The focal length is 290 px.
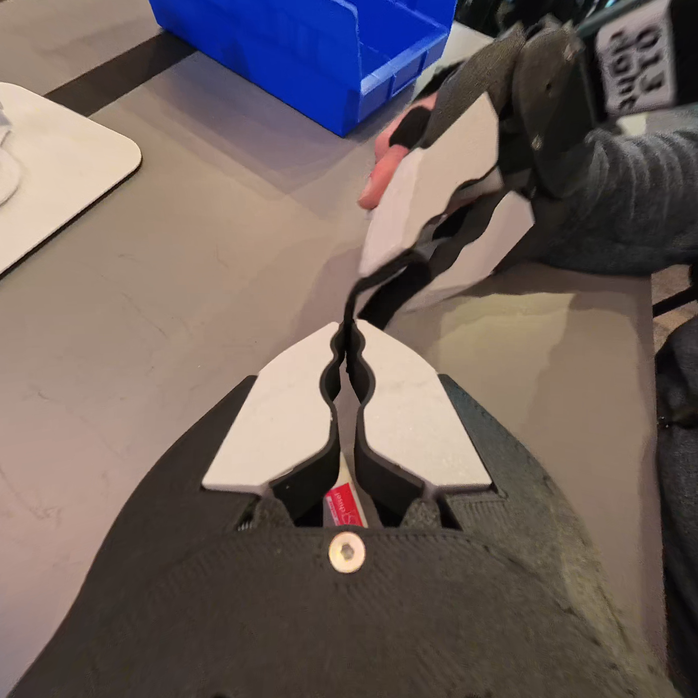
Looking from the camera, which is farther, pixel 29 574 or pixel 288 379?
pixel 29 574

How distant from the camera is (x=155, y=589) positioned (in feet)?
0.152

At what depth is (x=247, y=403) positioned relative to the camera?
0.083 metres

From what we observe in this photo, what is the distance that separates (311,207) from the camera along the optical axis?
27.5 centimetres

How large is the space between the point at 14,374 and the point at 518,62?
0.319m

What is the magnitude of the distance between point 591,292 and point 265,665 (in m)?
0.372

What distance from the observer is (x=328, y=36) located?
0.812ft

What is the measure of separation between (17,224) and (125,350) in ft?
0.434

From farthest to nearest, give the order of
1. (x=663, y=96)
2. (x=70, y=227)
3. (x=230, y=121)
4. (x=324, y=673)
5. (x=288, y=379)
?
(x=230, y=121) > (x=70, y=227) > (x=663, y=96) > (x=288, y=379) > (x=324, y=673)

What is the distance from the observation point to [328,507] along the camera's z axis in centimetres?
17.2

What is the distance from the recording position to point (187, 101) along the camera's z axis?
0.303 m

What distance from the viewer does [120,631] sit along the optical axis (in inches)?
1.74

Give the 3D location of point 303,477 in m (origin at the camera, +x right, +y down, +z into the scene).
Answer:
(-0.011, 0.029, 0.067)

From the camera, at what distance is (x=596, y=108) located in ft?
0.496

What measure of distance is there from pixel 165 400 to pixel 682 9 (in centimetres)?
29.9

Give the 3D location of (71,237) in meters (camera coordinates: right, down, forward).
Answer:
(-0.212, -0.085, 0.223)

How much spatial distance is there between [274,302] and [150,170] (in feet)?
0.567

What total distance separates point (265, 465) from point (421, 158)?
127 mm

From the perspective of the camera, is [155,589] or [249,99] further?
[249,99]

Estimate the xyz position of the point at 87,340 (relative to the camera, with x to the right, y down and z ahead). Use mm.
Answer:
(-175, -6, 197)

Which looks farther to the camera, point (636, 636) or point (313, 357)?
point (636, 636)

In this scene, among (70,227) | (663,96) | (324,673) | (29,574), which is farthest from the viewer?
(70,227)

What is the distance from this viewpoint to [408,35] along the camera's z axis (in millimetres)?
367
